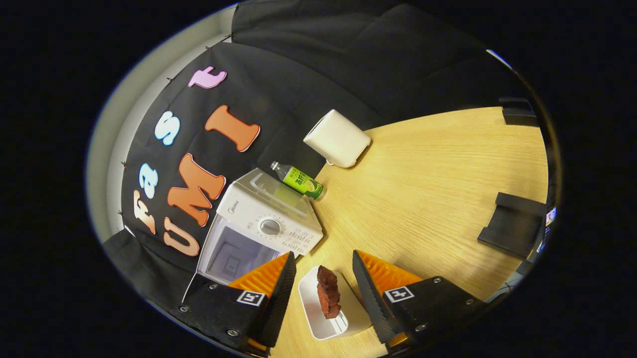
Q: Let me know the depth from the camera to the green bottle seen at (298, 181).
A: approx. 46.7 cm
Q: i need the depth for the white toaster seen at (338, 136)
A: approx. 38.7 cm
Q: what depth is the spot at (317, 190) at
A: approx. 48.6 cm
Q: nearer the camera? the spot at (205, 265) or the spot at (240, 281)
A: the spot at (240, 281)
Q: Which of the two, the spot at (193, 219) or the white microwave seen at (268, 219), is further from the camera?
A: the spot at (193, 219)
